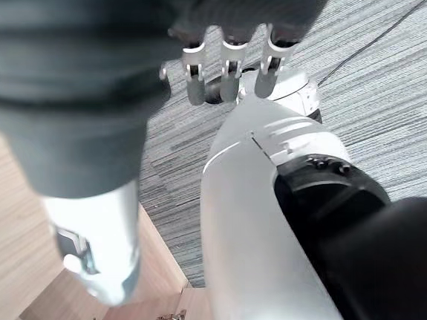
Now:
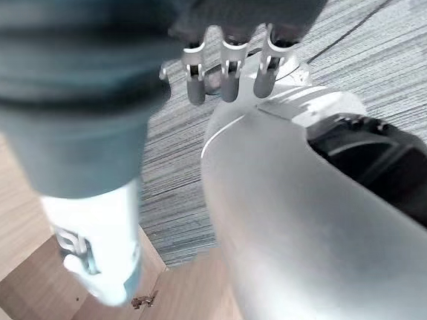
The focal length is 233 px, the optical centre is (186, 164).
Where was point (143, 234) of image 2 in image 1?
[165, 246]
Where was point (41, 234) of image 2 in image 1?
hidden
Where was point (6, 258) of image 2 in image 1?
[41, 276]
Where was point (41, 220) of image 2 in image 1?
hidden
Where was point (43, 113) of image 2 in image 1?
on the gripper
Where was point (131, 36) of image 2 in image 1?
on the gripper
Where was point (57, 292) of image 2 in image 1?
[74, 312]
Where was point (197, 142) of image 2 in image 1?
hidden
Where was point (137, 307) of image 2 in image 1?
out of view
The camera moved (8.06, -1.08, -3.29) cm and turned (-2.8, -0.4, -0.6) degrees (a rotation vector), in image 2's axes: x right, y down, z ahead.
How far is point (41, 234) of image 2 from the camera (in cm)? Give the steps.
Same point in image 1: hidden, so can't triangulate
Depth ≈ 41.6 cm
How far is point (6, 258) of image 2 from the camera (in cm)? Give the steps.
Same point in image 1: (41, 276)
Lens distortion: small
With the camera's turn undone = (41, 276) rotated by (2.8, 0.4, 0.6) degrees = (45, 260)
Shift in x = 45 - 6 = 39 px
Pixels from centre = 45 - 186 = -141 px
Depth = (focal length · move right - pixels from centre · move ahead) / shift = (233 · 8.06 - (-141) · (-3.29)) / 39 = (1877.98 - 463.89) / 39 = 1414.09 / 39 = 36.3 cm
